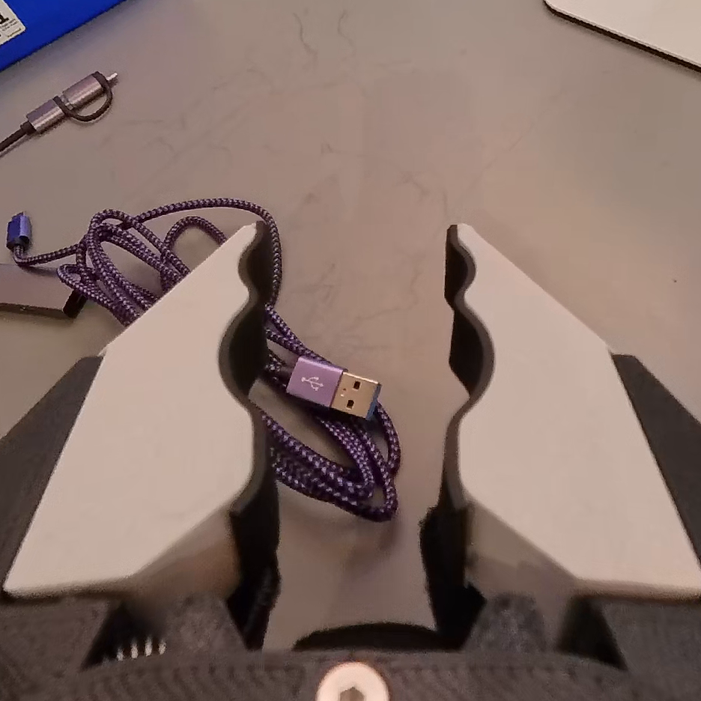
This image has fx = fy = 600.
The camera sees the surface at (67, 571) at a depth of 66 millimeters.
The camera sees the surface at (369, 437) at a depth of 189 millimeters.
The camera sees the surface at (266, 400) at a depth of 210 millimeters.
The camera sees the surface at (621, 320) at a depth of 188 millimeters.
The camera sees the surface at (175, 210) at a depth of 263 millimeters.
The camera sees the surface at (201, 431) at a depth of 81 millimeters.
